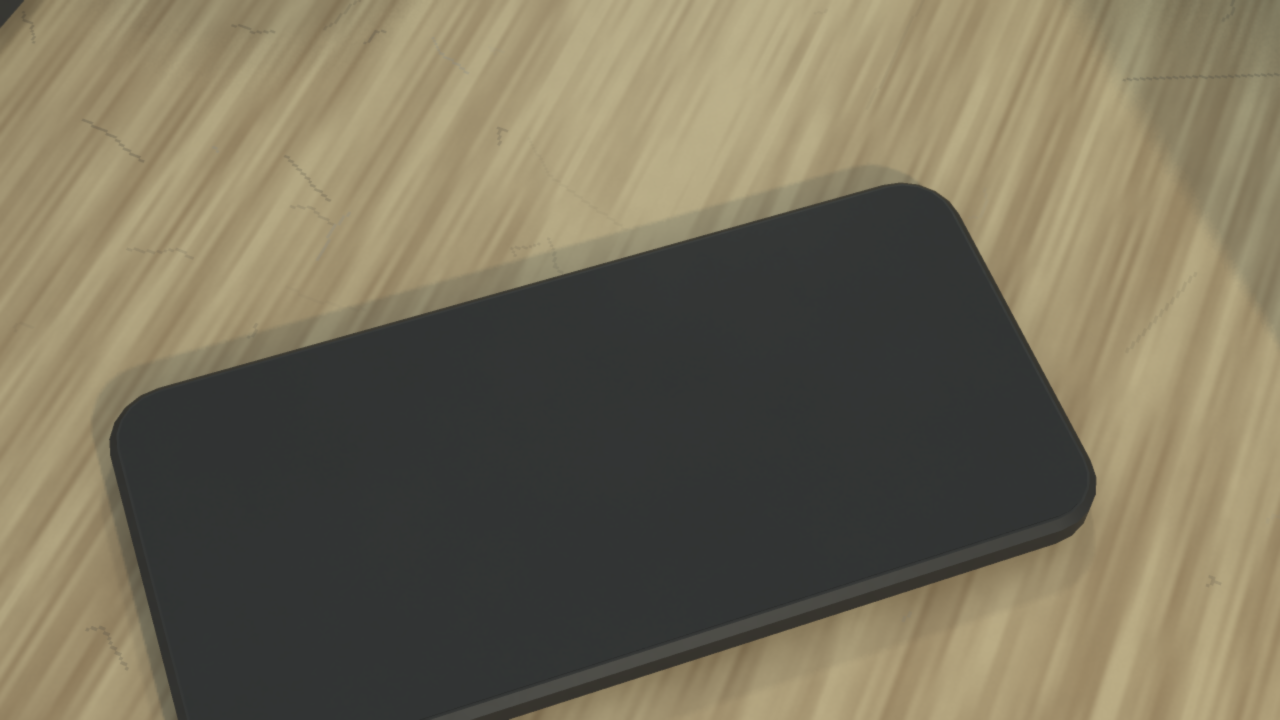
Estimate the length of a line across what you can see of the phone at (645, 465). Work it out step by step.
Physical size: about 16.0 cm
Edges: (149, 605), (1035, 357)
Apparent size = sqrt((1035 - 149)^2 + (605 - 357)^2) = 920 px
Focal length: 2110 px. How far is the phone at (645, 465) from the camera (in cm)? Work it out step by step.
Distance from the camera = focal length * physical size / apparent size = 2110 * 16.0 / 920 = 36.7 cm
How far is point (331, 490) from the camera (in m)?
0.361
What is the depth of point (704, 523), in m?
0.360
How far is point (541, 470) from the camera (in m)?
0.364
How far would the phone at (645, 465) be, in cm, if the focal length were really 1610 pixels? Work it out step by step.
Distance from the camera = focal length * physical size / apparent size = 1610 * 16.0 / 920 = 28.0 cm
